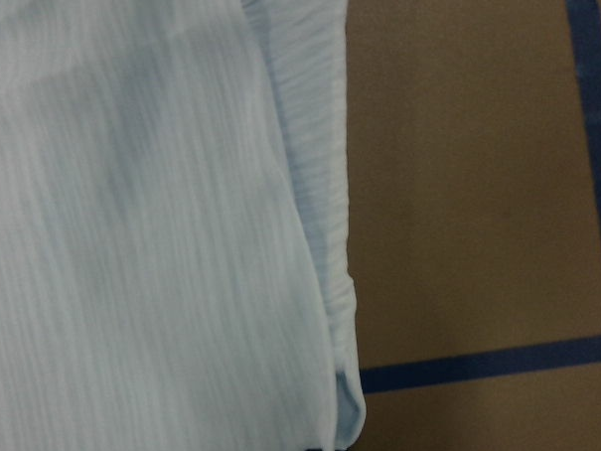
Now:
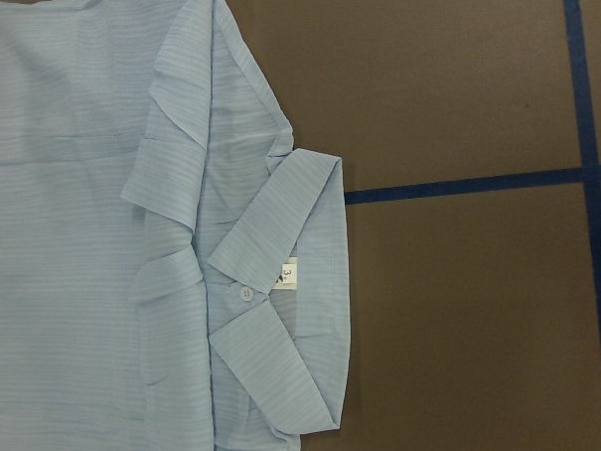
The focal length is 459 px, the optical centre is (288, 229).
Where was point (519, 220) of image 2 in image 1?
[507, 435]
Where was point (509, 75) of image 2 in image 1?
[467, 154]
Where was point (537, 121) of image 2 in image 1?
[528, 246]
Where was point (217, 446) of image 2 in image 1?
out of view
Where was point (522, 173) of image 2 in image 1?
[506, 348]
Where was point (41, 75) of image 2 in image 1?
out of view
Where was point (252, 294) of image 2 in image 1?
out of view
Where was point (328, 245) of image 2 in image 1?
out of view
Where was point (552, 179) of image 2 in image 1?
[562, 357]
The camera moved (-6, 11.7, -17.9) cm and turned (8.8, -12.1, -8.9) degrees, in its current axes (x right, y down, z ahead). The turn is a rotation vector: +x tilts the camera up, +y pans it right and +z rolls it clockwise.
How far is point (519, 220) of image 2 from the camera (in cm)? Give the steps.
In image 1: (507, 435)
Lens distortion: small
With the camera's turn undone = (507, 435) rotated by (-8.8, 12.1, 8.9) degrees = (621, 614)
Disparity in y = 614 - 220 = 394 px
Pixels from centre = 614 - 229 = 385 px
Depth = (focal length * move down - pixels from centre * move ahead) / disparity = (459 * 11.7 - 385 * (-17.9)) / 394 = (5370.3 - (-6891.5)) / 394 = 12261.8 / 394 = 31.1 cm
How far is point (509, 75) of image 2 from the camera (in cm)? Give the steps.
In image 1: (467, 154)
Lens distortion: small
With the camera's turn undone = (467, 154) rotated by (-8.8, 12.1, 8.9) degrees = (593, 260)
Disparity in y = 260 - 75 = 185 px
Pixels from centre = 260 - 229 = 31 px
Depth = (focal length * move down - pixels from centre * move ahead) / disparity = (459 * 11.7 - 31 * (-17.9)) / 185 = (5370.3 - (-554.9)) / 185 = 5925.2 / 185 = 32.0 cm
